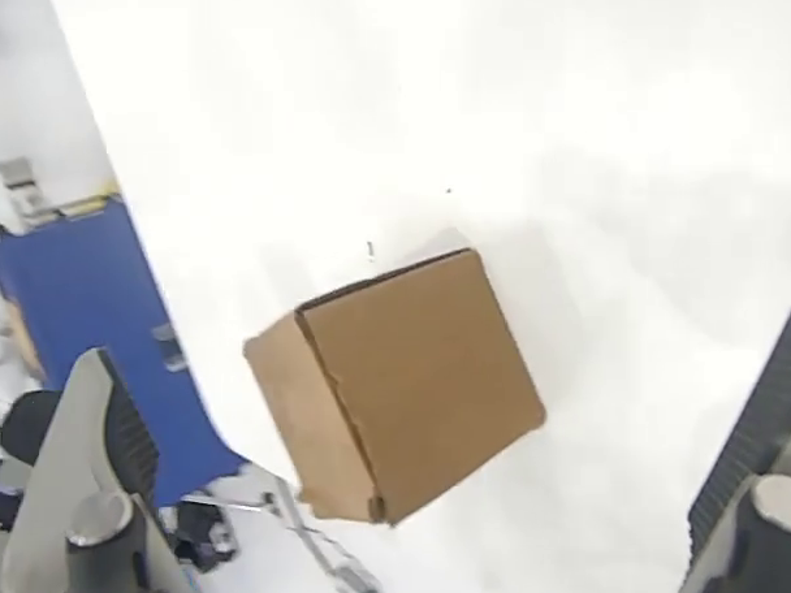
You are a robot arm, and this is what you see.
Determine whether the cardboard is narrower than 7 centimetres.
No
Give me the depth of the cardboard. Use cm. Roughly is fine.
23
